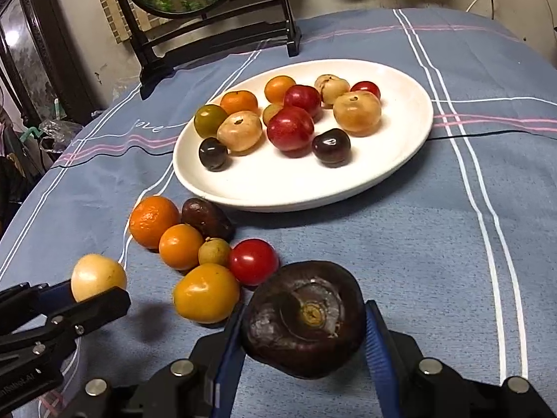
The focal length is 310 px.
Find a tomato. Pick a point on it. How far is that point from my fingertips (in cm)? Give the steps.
Where the fingertips would meet: pixel (310, 316), depth ≈ 12.9 cm
Tomato: pixel (252, 260), depth ≈ 18.8 cm
Forward = object depth − fingertip depth = 18.8 − 12.9 = 5.9 cm
Right of the fingertips ≈ -3.6 cm
Down from the fingertips ≈ -1.9 cm
Straight-line distance = √(forward² + right² + down²) = √(5.9² + (-3.6)² + (-1.9)²) = 7.2 cm
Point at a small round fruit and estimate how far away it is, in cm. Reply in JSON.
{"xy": [357, 110], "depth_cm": 25.6}
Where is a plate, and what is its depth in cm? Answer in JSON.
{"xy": [260, 181], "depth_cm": 26.3}
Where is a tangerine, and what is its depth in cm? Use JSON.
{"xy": [152, 215], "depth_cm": 22.4}
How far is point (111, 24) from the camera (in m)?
0.957
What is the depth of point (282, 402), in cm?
14.9
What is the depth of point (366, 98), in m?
0.257
